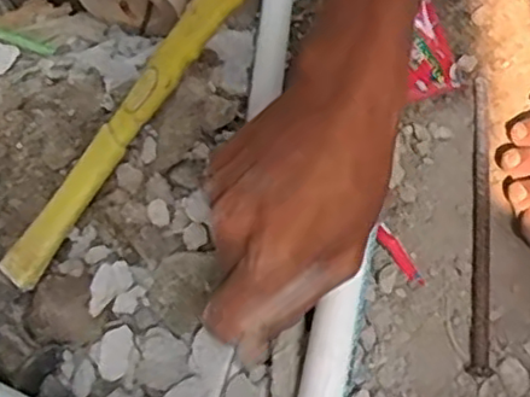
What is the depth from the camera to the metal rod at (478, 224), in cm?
46.4
